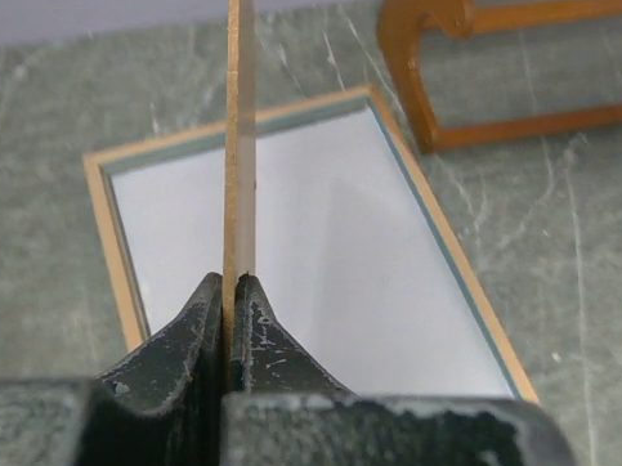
How far into the scene is the surface at 207,143, counting from the camera, in centimeters? Leave out the unit. 59.7
Where along the depth axis is the surface at 36,189, counting from the camera, in centimeters? Leave out the unit. 55.8
For this image, determine the depth of the surface at 602,180. I need it in centimeters. Leave out the unit. 64.9
Relative to the camera, is the surface at 27,102 farther off than the surface at 356,40? Answer yes or no. no
What's the z-distance of the surface at 13,52 from the camera, in centimeters? Leave out the unit. 62.4
Checking: how far is the surface at 596,124 from my camera right now, in centimeters? Leave out the unit. 66.2
